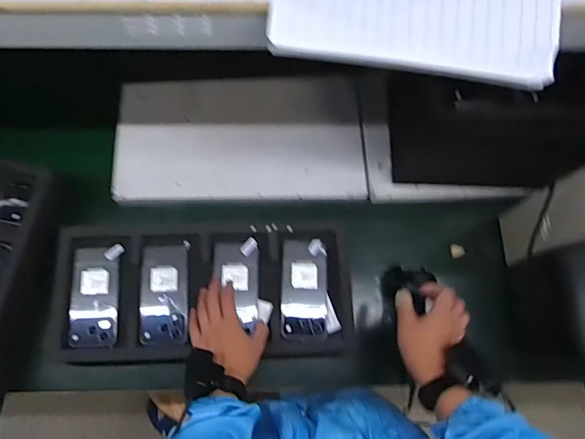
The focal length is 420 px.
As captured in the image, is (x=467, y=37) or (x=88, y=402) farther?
(x=88, y=402)

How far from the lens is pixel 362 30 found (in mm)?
425

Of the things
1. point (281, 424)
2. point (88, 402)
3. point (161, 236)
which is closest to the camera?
point (281, 424)

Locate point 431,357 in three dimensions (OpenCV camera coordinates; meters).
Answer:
(0.178, 0.179, 0.555)

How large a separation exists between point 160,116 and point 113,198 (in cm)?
18.2

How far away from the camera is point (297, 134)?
795 millimetres

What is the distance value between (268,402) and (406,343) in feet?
0.686

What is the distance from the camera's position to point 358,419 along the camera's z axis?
53.5cm

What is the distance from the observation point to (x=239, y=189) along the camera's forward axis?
0.753 meters

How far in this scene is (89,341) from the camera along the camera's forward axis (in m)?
0.617

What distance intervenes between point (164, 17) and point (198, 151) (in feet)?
1.107

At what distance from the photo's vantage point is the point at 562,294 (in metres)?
0.620

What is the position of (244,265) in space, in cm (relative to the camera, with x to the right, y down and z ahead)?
(-8.0, 7.5, 68.4)

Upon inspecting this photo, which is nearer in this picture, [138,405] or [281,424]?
[281,424]

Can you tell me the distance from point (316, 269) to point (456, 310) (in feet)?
0.703

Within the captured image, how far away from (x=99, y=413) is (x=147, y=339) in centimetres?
82.9

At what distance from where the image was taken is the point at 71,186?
68.2 centimetres

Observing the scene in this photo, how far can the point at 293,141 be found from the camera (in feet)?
2.589

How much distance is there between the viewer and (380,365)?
781mm

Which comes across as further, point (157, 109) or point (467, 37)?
point (157, 109)

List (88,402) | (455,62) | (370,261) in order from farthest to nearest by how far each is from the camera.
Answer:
(88,402) > (370,261) > (455,62)

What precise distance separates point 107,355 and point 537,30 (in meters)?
0.677

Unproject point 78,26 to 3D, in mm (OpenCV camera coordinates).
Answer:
(-217, -195, 415)
